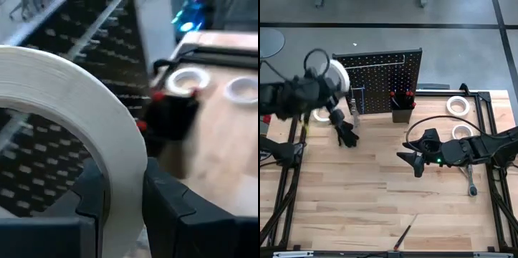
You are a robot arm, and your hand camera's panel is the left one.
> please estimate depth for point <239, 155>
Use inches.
21in, roughly.
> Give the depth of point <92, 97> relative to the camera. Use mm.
The depth is 79mm.
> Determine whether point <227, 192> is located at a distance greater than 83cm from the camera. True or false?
False.
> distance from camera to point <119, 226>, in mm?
94mm from the camera.
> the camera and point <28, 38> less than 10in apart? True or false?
True.
